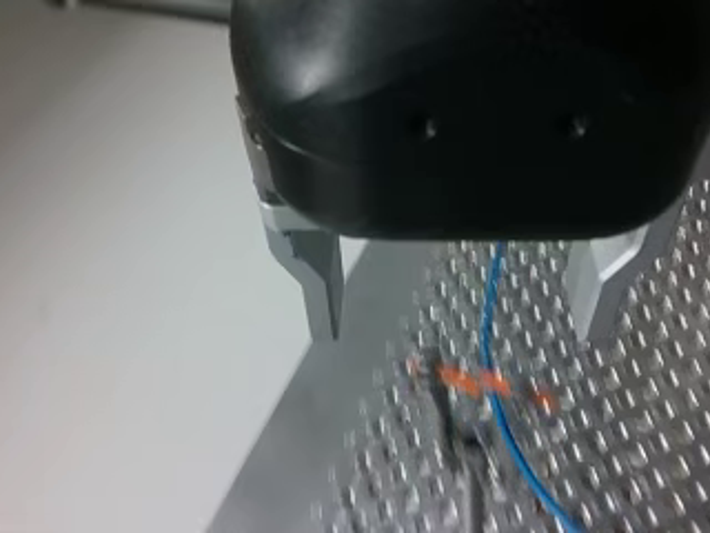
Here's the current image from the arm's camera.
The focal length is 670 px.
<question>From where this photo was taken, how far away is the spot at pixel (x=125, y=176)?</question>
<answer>Around 0.554 m</answer>
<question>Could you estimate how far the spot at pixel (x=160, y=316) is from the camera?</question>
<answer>Around 0.448 m</answer>
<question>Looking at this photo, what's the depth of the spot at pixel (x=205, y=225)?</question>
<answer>Around 0.502 m</answer>
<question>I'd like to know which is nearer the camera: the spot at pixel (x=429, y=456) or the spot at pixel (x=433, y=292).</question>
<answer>The spot at pixel (x=429, y=456)</answer>
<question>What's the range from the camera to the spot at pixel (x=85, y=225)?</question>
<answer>Around 0.520 m</answer>
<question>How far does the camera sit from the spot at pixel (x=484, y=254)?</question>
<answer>Around 0.435 m</answer>
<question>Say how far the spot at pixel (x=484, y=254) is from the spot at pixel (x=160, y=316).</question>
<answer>Around 0.214 m</answer>
